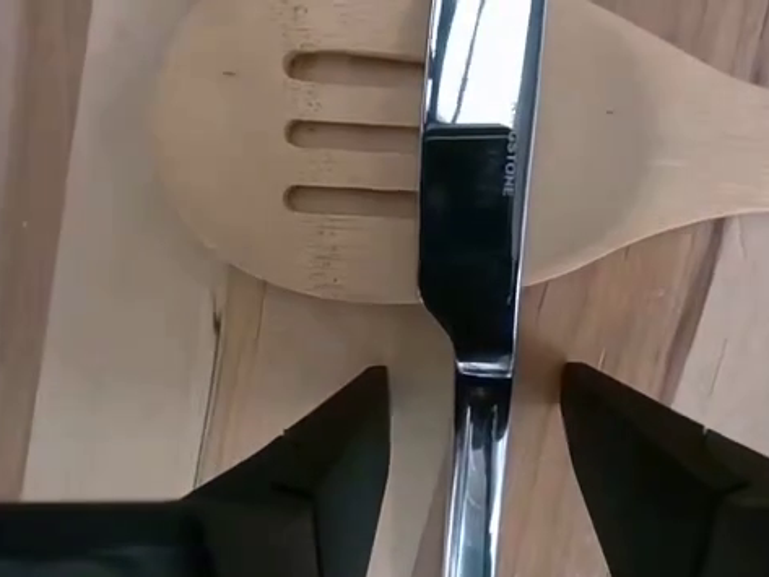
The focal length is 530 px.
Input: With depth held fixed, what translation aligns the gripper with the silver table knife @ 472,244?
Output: left: 5 mm, up: 34 mm
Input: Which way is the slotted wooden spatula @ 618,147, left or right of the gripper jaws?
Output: right
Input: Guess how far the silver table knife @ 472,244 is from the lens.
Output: 83 mm
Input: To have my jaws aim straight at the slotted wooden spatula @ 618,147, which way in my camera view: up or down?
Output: up
